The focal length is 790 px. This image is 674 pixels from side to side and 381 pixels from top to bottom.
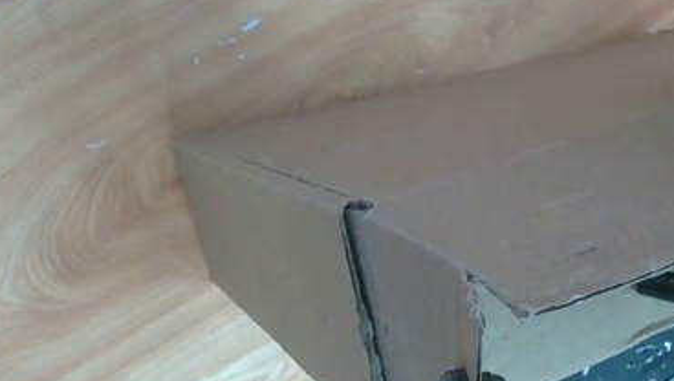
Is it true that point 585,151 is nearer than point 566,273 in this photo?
No

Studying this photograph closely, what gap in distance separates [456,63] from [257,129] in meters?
0.108

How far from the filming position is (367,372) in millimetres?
180

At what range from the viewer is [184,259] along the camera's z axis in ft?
1.127

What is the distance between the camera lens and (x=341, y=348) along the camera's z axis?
0.640 ft

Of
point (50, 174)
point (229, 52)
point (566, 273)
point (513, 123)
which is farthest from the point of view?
point (229, 52)

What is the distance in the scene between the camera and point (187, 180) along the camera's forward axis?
333 millimetres

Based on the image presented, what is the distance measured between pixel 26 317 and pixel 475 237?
0.232 m

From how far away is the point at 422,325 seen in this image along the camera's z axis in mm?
150

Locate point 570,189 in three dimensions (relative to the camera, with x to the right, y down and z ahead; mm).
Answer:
(49, 0, 162)

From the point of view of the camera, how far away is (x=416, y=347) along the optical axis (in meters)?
0.155

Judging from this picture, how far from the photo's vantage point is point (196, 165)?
0.304 m

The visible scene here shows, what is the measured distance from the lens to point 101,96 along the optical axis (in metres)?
0.333

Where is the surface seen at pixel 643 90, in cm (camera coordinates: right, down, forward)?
(9.2, -3.1, 23.3)

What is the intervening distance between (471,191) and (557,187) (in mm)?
18

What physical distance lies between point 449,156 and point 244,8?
17.7 centimetres

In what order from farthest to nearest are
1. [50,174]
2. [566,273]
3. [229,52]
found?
[229,52] → [50,174] → [566,273]

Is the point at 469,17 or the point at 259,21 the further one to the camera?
the point at 469,17

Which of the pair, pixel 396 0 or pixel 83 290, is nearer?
pixel 83 290

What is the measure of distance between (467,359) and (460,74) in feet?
0.873

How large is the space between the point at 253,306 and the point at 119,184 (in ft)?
0.295

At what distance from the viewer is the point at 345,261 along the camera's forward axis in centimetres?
17.6

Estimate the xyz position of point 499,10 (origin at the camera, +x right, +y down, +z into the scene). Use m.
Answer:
(0.080, -0.088, 0.391)
